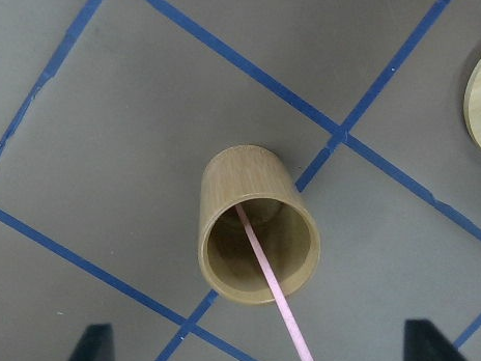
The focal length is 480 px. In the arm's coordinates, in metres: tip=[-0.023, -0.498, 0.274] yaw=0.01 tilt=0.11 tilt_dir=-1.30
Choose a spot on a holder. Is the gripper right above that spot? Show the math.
Holder: at (238, 173)
Going straight down, the gripper lands at: (231, 193)
Offset right in the picture ~ 0.007 m
Offset up in the picture ~ 0.005 m
Picture right, in the arm's axes = (cos(yaw), sin(yaw)) = (cos(0.01), sin(0.01)) = (1.000, 0.010)
Picture up, in the arm's axes = (-sin(yaw), cos(yaw)) = (-0.010, 1.000)
Move = offset right * picture right + offset up * picture up = 0.007 * (1.000, 0.010) + 0.005 * (-0.010, 1.000) = (0.007, 0.005) m
Goal = tip + move = (-0.023, -0.498) + (0.007, 0.005) = (-0.016, -0.493) m
Length of the move = sqrt(0.007**2 + 0.005**2) = 0.009 m
Lined up (within 0.02 m)? 0.009 < 0.02, so yes
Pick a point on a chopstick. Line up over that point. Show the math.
Chopstick: at (293, 330)
Going straight down, the gripper lands at: (231, 193)
Offset right in the picture ~ 0.035 m
Offset up in the picture ~ -0.077 m
Picture right, in the arm's axes = (cos(yaw), sin(yaw)) = (cos(0.01), sin(0.01)) = (1.000, 0.010)
Picture up, in the arm's axes = (-sin(yaw), cos(yaw)) = (-0.010, 1.000)
Move = offset right * picture right + offset up * picture up = 0.035 * (1.000, 0.010) + (-0.077) * (-0.010, 1.000) = (0.036, -0.077) m
Goal = tip + move = (-0.023, -0.498) + (0.036, -0.077) = (0.013, -0.575) m
Length of the move = sqrt(0.036**2 + (-0.077)**2) = 0.085 m
Lined up before moving (within 0.02 m)? 0.085 >= 0.02, so no
